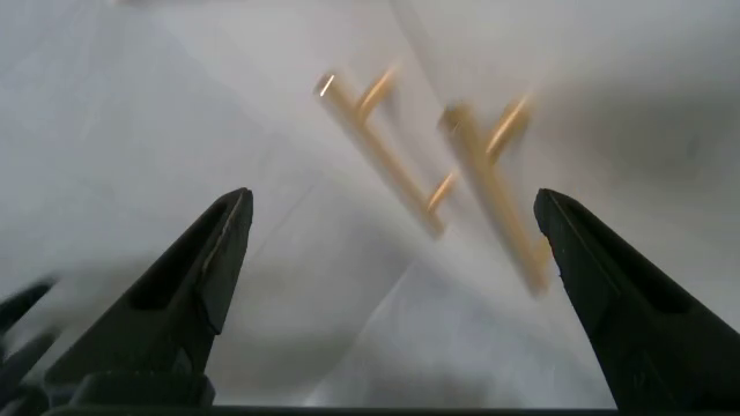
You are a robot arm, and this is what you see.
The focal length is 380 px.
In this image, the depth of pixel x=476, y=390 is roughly 749 millimetres.
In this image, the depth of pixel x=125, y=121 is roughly 536 millimetres.
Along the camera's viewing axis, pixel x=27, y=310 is 556 millimetres out.
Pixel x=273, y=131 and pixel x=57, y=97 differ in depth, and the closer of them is pixel x=57, y=97.
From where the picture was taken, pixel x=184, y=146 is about 577 millimetres away.
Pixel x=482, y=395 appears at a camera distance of 738 millimetres.
